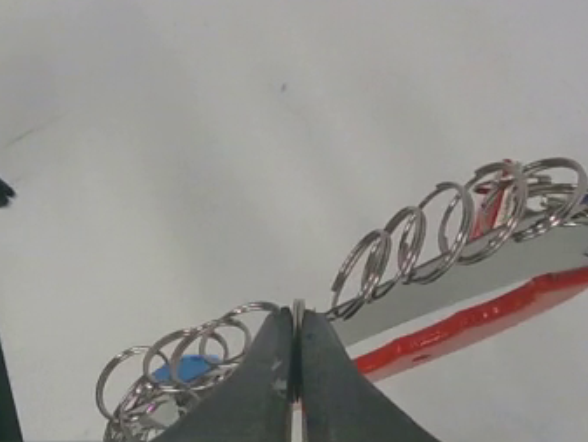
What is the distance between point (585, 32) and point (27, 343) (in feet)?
1.519

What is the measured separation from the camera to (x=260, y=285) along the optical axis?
0.466 metres

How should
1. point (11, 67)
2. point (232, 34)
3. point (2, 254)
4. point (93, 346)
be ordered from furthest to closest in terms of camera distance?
point (11, 67)
point (232, 34)
point (2, 254)
point (93, 346)

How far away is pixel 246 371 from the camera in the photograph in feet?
0.356

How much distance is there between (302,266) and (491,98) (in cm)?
18.1

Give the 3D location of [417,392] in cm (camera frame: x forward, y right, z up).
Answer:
(40.9, 7.5, -10.4)

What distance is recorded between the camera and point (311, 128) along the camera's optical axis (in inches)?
20.26

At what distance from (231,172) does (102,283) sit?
125mm

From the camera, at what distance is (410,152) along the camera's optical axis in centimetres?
48.5

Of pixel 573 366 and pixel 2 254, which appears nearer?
pixel 573 366

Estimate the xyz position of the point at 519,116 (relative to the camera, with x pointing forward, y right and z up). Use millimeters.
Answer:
(477, 158, 73)

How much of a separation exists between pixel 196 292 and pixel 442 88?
9.13 inches

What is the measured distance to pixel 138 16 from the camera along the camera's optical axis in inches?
24.07

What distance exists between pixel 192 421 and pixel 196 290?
0.392 m

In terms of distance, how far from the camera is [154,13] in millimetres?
609

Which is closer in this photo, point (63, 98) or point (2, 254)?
point (2, 254)

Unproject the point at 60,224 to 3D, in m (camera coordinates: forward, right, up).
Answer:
(0.531, -0.181, -0.003)

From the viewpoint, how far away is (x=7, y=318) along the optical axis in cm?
50.4

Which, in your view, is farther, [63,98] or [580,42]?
[63,98]

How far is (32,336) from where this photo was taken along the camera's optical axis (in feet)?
1.616

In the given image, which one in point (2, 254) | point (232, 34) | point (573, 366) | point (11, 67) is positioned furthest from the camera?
point (11, 67)

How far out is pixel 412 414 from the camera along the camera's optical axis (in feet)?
1.326

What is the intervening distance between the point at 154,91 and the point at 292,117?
0.126m
